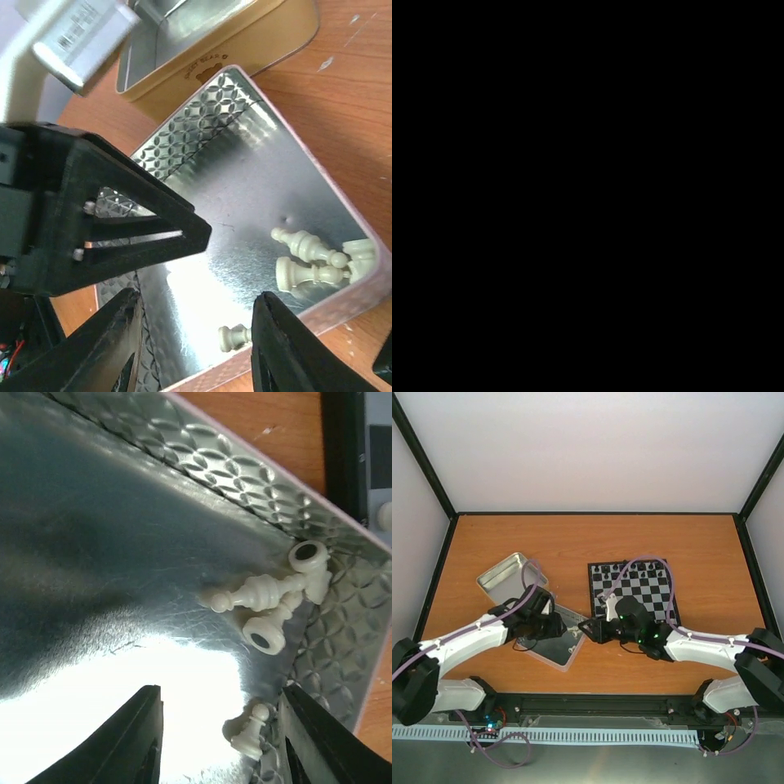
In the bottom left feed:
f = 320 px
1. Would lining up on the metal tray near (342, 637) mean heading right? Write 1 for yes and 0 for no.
1
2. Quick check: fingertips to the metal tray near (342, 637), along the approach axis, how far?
0.055 metres
